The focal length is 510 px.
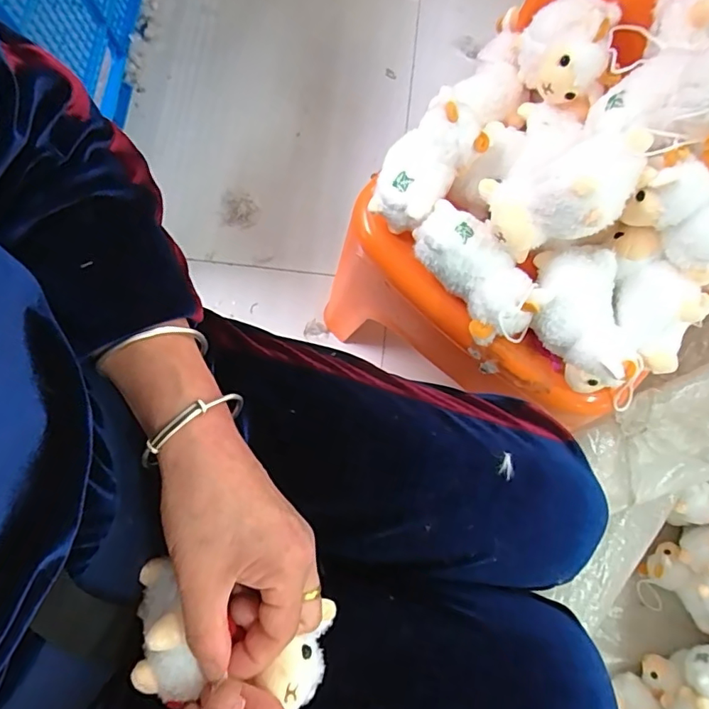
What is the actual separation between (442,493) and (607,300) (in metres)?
0.23

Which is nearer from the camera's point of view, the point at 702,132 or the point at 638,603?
the point at 702,132

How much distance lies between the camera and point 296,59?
3.035ft

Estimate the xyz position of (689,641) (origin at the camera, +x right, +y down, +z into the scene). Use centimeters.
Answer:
(45.0, 38.5, 68.4)

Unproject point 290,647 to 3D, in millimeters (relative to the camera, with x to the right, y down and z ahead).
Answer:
(-36, 164, 286)

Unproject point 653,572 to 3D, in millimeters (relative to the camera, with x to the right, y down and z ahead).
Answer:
(407, 297, 692)

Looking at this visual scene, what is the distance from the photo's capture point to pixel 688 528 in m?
0.70

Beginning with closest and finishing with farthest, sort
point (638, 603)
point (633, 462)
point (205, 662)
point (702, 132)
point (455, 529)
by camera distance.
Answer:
point (205, 662) < point (455, 529) < point (702, 132) < point (633, 462) < point (638, 603)

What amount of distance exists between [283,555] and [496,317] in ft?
0.88

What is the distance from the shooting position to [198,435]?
0.27m

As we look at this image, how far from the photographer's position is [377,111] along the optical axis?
0.92 metres

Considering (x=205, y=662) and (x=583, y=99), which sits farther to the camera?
(x=583, y=99)

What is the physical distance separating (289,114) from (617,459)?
0.78 m

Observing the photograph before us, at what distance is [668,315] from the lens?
1.383ft

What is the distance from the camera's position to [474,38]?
92.2cm

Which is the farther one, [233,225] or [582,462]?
[233,225]

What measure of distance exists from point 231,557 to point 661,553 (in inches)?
26.92

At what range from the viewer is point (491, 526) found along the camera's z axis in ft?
1.05

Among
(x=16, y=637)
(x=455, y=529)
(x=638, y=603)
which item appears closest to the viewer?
(x=16, y=637)

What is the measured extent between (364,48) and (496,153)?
0.61 m

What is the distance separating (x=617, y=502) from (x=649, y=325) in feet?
0.81

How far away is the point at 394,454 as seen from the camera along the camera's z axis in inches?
13.13

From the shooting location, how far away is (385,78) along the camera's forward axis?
919 mm
